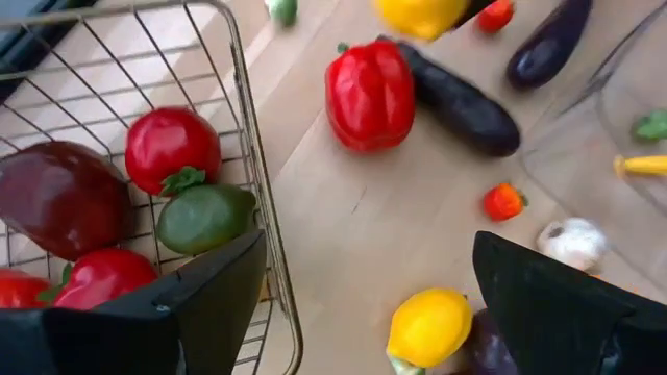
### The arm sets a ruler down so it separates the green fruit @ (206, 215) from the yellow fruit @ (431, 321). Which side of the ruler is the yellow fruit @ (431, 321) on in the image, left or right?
right

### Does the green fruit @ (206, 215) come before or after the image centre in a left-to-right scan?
before

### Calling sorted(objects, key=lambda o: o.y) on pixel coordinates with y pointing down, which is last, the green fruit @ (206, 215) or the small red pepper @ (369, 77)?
the green fruit

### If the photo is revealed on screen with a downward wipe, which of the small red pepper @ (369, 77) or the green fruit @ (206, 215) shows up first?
the small red pepper

